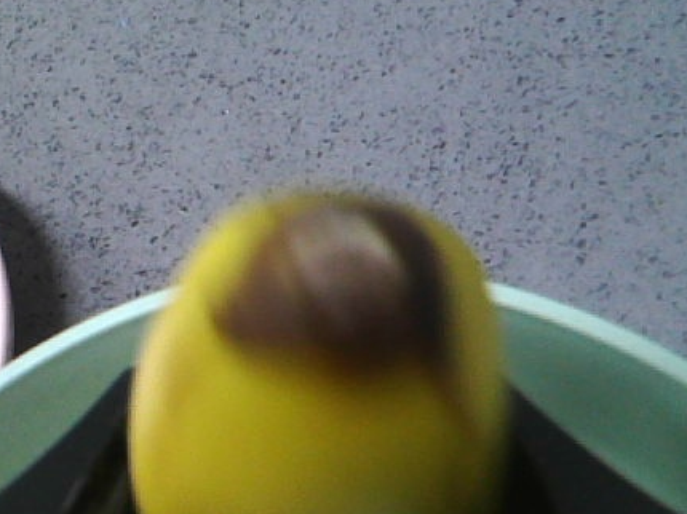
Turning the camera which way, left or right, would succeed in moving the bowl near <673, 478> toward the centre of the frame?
right
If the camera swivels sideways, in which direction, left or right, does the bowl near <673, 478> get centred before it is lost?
right
